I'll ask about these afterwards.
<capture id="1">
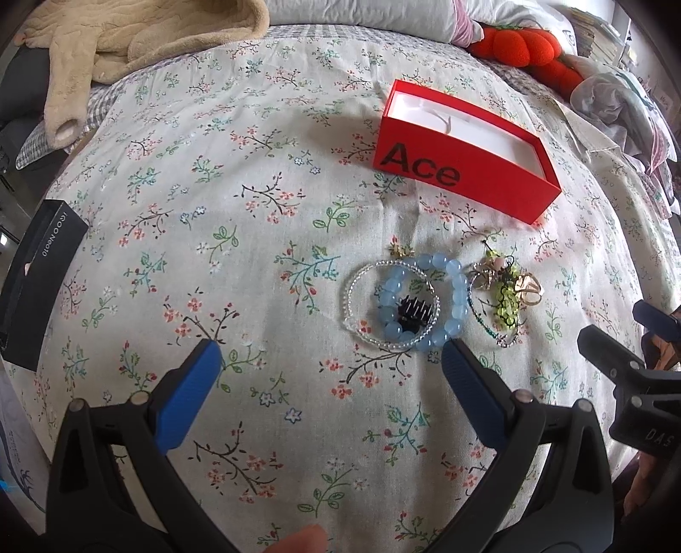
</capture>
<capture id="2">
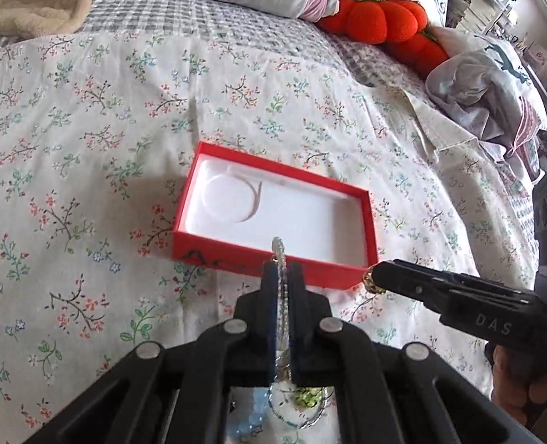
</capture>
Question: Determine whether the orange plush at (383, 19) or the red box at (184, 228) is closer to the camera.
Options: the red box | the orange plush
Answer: the red box

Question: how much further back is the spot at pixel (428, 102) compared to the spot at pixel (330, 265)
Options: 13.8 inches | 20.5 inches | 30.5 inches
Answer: 13.8 inches

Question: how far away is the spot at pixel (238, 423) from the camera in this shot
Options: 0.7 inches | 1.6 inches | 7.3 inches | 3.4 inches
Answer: 7.3 inches

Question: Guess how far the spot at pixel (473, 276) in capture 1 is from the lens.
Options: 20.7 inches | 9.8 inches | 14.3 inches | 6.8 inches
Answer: 6.8 inches

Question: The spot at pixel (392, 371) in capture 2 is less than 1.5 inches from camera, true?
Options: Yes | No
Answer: No

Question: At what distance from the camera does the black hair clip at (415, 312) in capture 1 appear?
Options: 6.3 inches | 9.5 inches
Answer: 6.3 inches

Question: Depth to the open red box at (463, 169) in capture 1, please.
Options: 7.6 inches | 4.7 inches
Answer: 7.6 inches

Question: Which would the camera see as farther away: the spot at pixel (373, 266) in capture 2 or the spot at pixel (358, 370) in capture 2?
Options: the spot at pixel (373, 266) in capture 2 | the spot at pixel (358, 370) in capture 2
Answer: the spot at pixel (373, 266) in capture 2

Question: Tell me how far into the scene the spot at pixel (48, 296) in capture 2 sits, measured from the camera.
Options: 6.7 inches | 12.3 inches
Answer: 6.7 inches

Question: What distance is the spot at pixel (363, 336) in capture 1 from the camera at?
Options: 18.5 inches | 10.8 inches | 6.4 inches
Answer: 6.4 inches

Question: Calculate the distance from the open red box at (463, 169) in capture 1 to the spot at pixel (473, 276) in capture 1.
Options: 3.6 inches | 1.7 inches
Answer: 3.6 inches

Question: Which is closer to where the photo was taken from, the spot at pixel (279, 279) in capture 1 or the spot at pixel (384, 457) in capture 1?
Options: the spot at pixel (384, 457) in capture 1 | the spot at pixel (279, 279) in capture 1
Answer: the spot at pixel (384, 457) in capture 1

